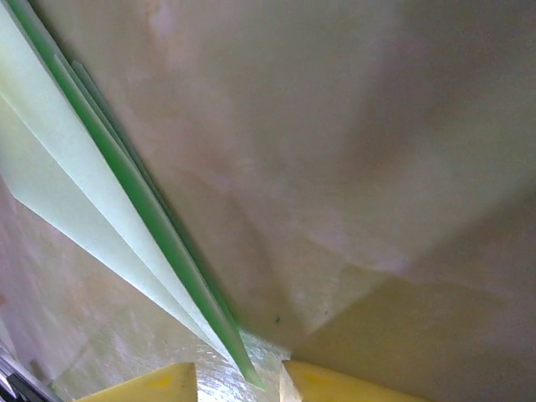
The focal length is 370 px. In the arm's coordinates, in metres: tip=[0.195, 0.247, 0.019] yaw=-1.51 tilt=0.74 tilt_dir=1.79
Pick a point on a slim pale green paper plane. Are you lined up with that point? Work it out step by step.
Slim pale green paper plane: pixel (68, 162)
Going straight down, the gripper lands at: (258, 358)
Error right in the image ≈ -0.070 m
Error up in the image ≈ 0.040 m
Image right, in the arm's axes = (cos(yaw), sin(yaw)) = (cos(-1.51), sin(-1.51)) = (0.061, -0.998)
Image up, in the arm's axes = (-sin(yaw), cos(yaw)) = (0.998, 0.061)
Move = error right × image right + error up × image up = -0.070 × (0.061, -0.998) + 0.040 × (0.998, 0.061) = (0.036, 0.072) m
New position = tip + move = (0.195, 0.247) + (0.036, 0.072) = (0.231, 0.319) m
Distance to move = √(0.036² + 0.072²) = 0.080 m
Lined up (within 0.02 m)? 0.080 ≥ 0.02, so no
